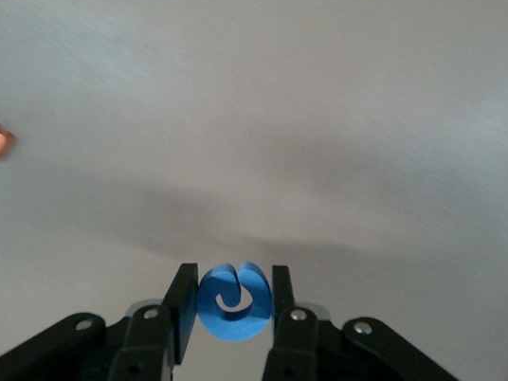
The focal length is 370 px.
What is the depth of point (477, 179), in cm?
21.5
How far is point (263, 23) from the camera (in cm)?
20.5
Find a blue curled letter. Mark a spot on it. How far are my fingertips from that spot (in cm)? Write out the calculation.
Where the fingertips would meet: at (233, 296), depth ~ 16.4 cm
Blue curled letter: at (242, 324), depth ~ 14.9 cm
Ahead = object depth - fingertip depth = 14.9 - 16.4 = -1.5 cm
Right of the fingertips ~ 0.4 cm
Down from the fingertips ~ 0.6 cm
Total distance = sqrt(ahead**2 + right**2 + down**2) = sqrt((-1.5)**2 + 0.4**2 + 0.6**2) = 1.7 cm
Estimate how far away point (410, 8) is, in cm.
20.3
